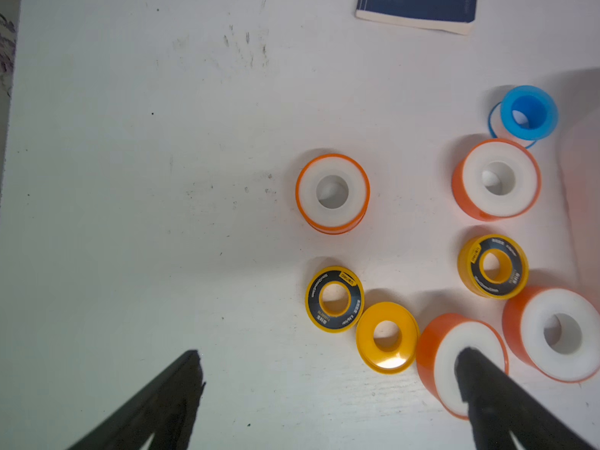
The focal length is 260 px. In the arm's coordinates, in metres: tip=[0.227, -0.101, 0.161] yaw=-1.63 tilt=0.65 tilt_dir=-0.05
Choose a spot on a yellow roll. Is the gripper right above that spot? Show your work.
Yellow roll: at (365, 337)
Spot straight below the gripper: (340, 307)
Error right in the picture: about 0.022 m
Error up in the picture: about -0.023 m
Picture right, in the arm's axes = (cos(yaw), sin(yaw)) = (cos(-1.63), sin(-1.63)) = (-0.059, -0.998)
Picture up, in the arm's axes = (-sin(yaw), cos(yaw)) = (0.998, -0.059)
Move = error right * picture right + error up * picture up = 0.022 * (-0.059, -0.998) + (-0.023) * (0.998, -0.059) = (-0.024, -0.021) m
Goal = tip + move = (0.227, -0.101) + (-0.024, -0.021) = (0.203, -0.122) m
Distance to move = sqrt((-0.024)^2 + (-0.021)^2) = 0.032 m
Lined up (within 0.02 m)? 0.032 >= 0.02, so no
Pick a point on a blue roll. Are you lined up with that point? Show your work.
Blue roll: at (530, 107)
Spot straight below the gripper: (340, 307)
Error right in the picture: about 0.194 m
Error up in the picture: about 0.181 m
Picture right, in the arm's axes = (cos(yaw), sin(yaw)) = (cos(-1.63), sin(-1.63)) = (-0.059, -0.998)
Picture up, in the arm's axes = (-sin(yaw), cos(yaw)) = (0.998, -0.059)
Move = error right * picture right + error up * picture up = 0.194 * (-0.059, -0.998) + 0.181 * (0.998, -0.059) = (0.169, -0.204) m
Goal = tip + move = (0.227, -0.101) + (0.169, -0.204) = (0.396, -0.305) m
Distance to move = sqrt(0.169^2 + (-0.204)^2) = 0.265 m
Lined up (within 0.02 m)? 0.265 >= 0.02, so no
